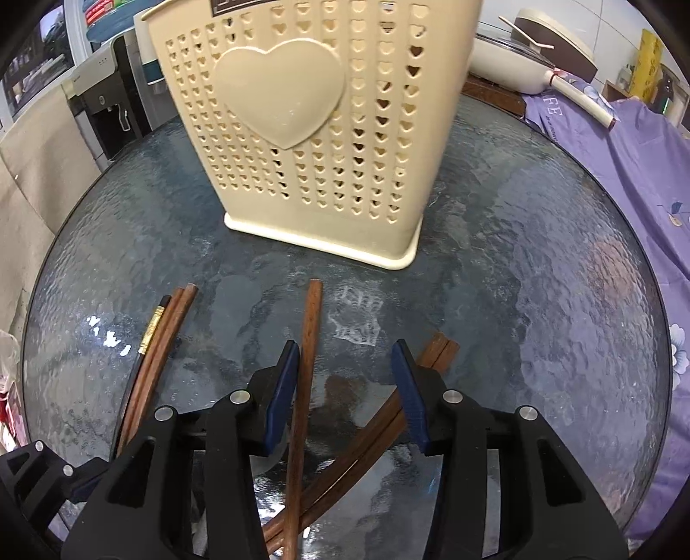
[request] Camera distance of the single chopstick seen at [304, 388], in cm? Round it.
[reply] Approximately 12 cm.
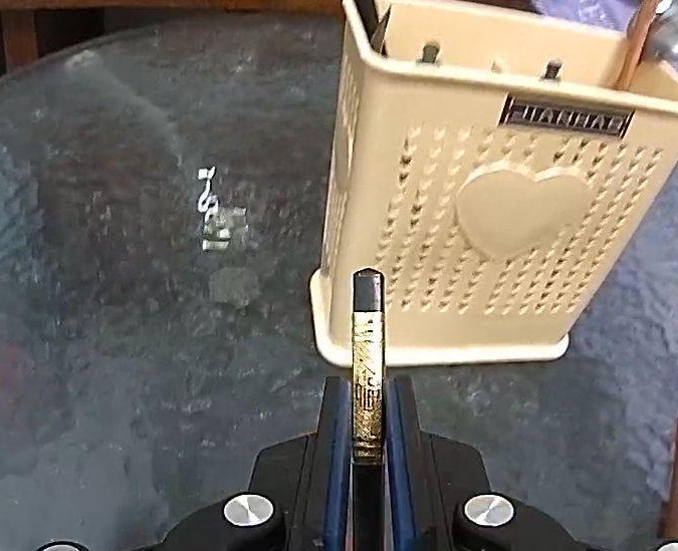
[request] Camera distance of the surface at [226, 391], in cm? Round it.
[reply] Approximately 27 cm.
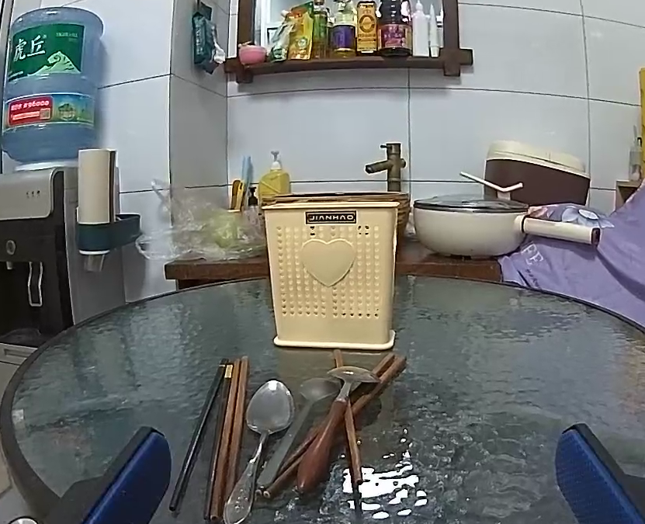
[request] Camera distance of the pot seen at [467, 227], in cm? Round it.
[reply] Approximately 102 cm.
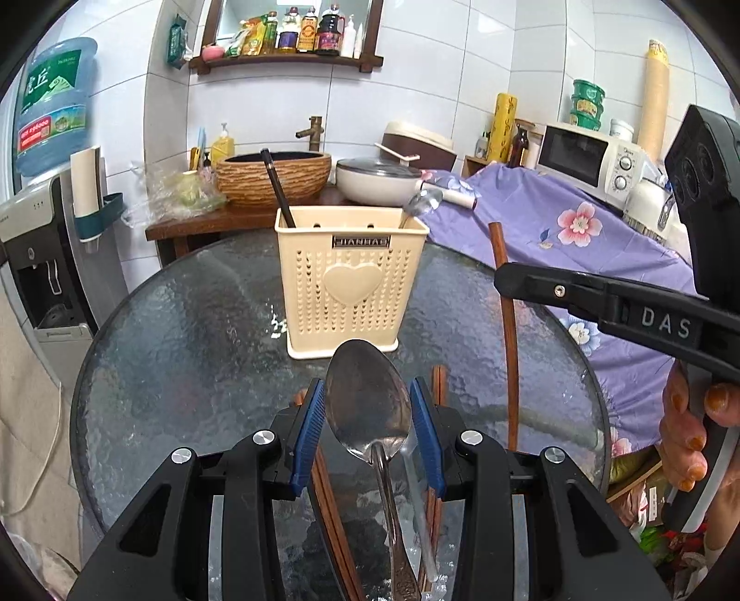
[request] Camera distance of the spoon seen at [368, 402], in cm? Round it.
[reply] Approximately 11 cm.
